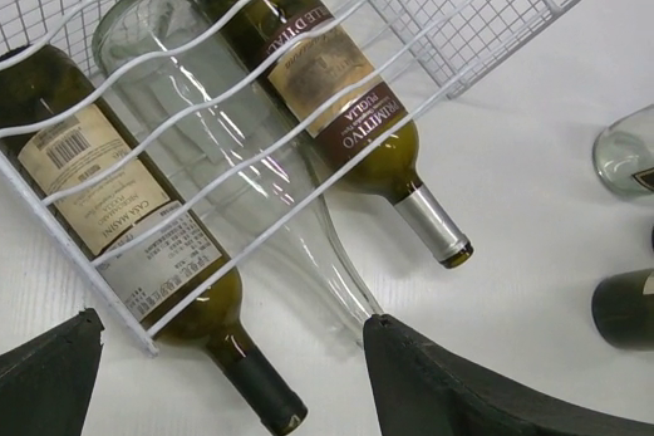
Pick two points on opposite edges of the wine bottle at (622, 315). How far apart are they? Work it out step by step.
Real size ≈ 6.8 cm
Opposite edges: (622, 274), (622, 348)
Size in pixels = 348 - 274 = 74 px
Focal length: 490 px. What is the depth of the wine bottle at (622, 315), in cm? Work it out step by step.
Distance = focal length × real size / size in pixels = 490 × 6.8 / 74 = 45.0 cm
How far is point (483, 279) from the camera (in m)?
0.436
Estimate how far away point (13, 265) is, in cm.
34.4
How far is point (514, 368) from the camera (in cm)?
42.8
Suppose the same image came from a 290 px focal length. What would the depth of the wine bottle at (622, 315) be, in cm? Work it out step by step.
Distance = focal length × real size / size in pixels = 290 × 6.8 / 74 = 26.6 cm
